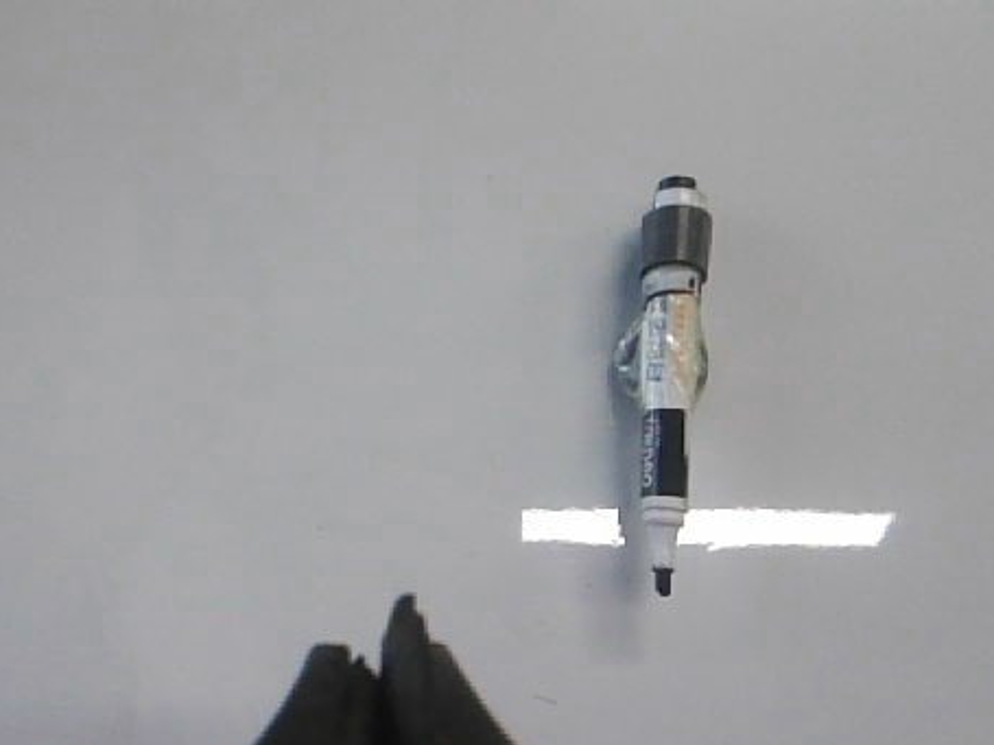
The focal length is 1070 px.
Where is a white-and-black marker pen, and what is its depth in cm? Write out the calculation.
Pixel: (660, 359)
Opposite edges: (655, 577), (667, 178)
Apparent span = √((667 − 655)² + (577 − 178)²) = 399 px
Actual span ≈ 13.0 cm
Depth = focal length × actual span ÷ apparent span = 1070 × 13.0 ÷ 399 = 34.9 cm
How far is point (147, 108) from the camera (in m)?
0.400
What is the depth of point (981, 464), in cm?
36.1
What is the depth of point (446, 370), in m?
0.376
